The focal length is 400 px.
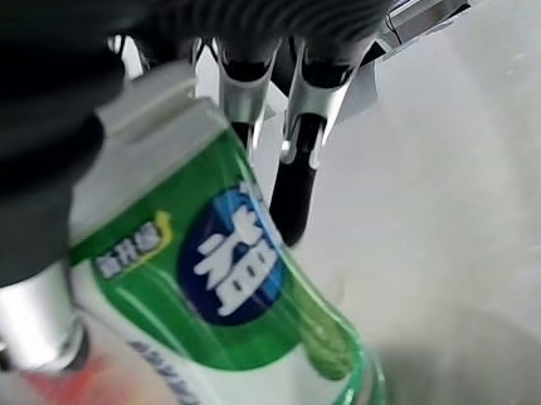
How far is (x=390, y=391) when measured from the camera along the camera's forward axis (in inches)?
5.35

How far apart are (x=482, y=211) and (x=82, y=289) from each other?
18.3 cm

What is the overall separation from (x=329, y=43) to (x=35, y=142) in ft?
0.333

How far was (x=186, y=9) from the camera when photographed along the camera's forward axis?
0.079 m

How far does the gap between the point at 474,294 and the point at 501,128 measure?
14.8 centimetres

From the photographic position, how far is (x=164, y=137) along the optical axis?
0.282 ft

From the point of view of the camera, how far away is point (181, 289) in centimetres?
8.9

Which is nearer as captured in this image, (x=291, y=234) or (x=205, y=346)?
(x=205, y=346)

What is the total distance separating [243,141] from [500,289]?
0.348 feet

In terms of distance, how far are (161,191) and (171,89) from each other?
0.080 ft

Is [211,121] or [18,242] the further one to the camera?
[211,121]

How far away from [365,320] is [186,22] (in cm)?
13.8

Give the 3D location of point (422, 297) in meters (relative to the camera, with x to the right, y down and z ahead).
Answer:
(0.060, 0.039, 0.170)

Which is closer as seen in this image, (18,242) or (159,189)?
(18,242)

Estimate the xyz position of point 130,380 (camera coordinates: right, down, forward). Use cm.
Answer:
(-9.0, 11.6, 23.9)

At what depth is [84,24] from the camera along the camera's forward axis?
53mm

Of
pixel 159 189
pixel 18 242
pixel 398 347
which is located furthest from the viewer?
pixel 398 347

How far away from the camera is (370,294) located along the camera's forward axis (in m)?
0.189

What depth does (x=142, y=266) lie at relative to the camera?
0.085 m

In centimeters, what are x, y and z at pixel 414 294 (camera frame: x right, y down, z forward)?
(5.8, 3.9, 17.4)

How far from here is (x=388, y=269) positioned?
0.200m

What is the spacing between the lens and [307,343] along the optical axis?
0.101 meters

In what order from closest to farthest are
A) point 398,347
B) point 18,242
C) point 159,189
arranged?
point 18,242 < point 159,189 < point 398,347
